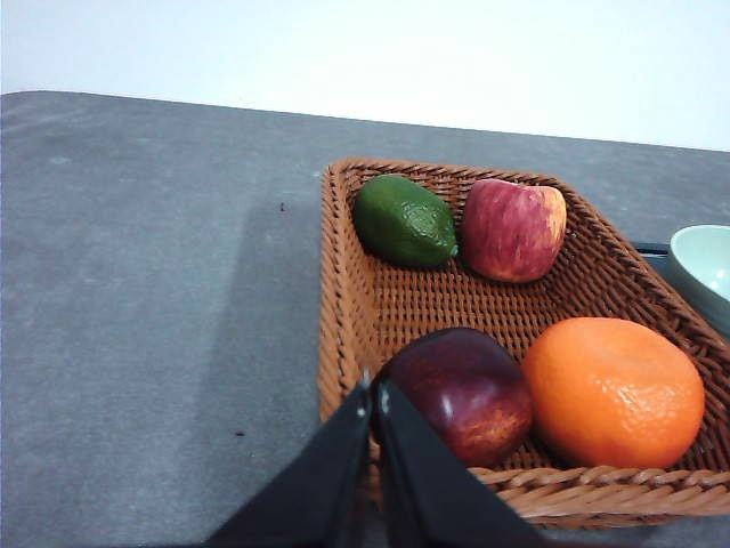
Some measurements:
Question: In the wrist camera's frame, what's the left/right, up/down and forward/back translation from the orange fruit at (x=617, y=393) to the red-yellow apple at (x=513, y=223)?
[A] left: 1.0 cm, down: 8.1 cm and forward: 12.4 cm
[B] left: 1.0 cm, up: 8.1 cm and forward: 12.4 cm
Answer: B

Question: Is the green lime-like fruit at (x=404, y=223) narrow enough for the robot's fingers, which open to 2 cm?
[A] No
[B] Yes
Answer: A

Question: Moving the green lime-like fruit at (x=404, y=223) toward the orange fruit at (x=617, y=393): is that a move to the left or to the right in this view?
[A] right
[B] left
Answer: A

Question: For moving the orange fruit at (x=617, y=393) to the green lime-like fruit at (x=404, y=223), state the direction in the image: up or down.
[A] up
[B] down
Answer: A

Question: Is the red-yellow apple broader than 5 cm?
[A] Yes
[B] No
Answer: A

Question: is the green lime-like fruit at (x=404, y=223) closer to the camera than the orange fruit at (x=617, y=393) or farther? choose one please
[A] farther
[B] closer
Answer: A

